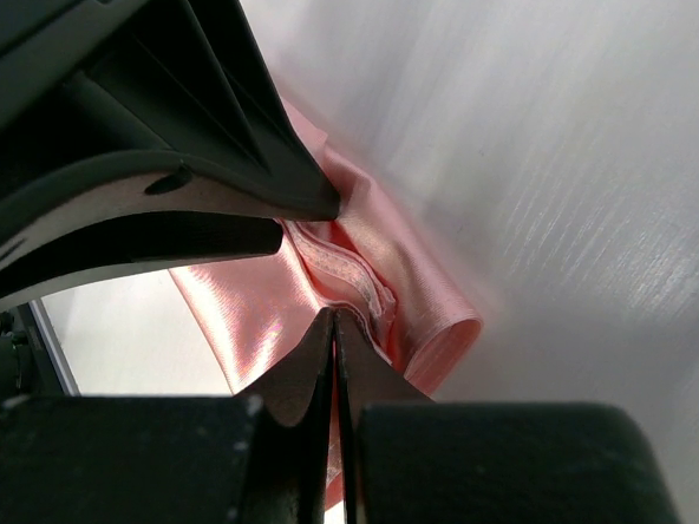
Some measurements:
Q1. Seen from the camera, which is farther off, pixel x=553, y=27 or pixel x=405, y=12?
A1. Pixel x=405, y=12

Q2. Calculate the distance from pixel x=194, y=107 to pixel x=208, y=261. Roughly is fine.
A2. Around 48 mm

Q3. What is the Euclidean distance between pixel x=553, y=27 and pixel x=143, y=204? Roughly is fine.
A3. Around 107 mm

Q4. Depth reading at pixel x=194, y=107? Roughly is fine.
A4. Around 104 mm

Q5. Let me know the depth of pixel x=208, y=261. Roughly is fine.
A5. Around 137 mm

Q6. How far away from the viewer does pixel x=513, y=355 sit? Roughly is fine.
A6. Around 120 mm

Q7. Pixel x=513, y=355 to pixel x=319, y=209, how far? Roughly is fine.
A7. Around 67 mm

